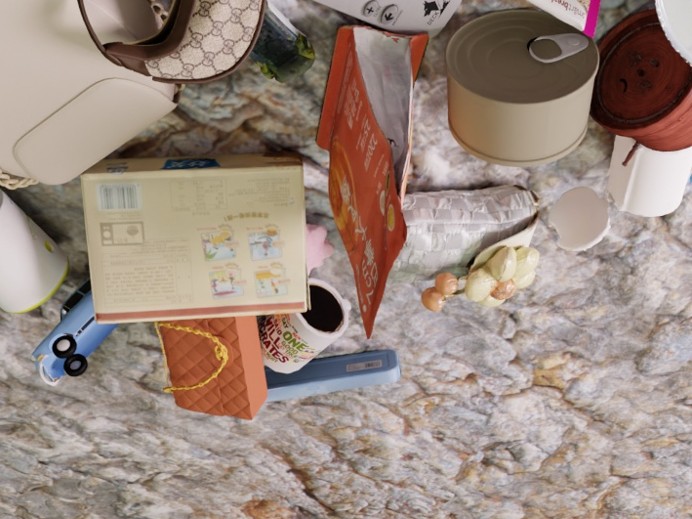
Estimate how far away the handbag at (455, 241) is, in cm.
91.8
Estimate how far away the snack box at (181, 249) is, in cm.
87.3
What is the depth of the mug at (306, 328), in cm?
102.5
